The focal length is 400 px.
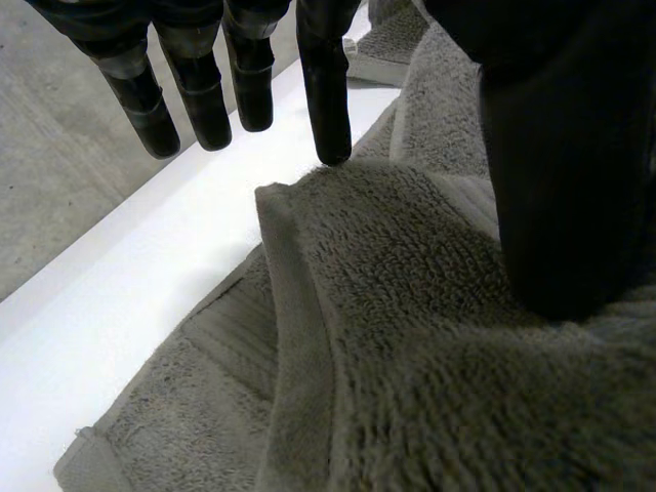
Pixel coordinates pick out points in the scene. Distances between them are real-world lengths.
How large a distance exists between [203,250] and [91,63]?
1.016 feet

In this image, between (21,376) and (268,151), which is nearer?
(21,376)

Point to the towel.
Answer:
[410, 306]

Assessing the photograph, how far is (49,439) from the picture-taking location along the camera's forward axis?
25.4 centimetres

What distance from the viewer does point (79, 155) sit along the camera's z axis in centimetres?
48.2

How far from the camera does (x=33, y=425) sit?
0.27m

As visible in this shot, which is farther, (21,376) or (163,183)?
(163,183)

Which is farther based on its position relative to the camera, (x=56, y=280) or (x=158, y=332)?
(x=56, y=280)

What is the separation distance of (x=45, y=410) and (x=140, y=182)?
1.087 feet

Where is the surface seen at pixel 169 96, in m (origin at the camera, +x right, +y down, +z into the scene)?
(-0.220, -0.211, 0.552)

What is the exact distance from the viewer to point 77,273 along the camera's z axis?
1.345ft

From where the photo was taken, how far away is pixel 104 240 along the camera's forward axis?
0.45 m

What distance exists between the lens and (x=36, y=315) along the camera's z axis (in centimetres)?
37.3

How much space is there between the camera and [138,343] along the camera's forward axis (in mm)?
298

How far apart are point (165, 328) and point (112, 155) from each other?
0.31 m

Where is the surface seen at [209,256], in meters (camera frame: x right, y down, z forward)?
(-0.105, 0.006, 0.356)

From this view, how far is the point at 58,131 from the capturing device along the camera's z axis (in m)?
0.47

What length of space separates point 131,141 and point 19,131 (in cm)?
11.7
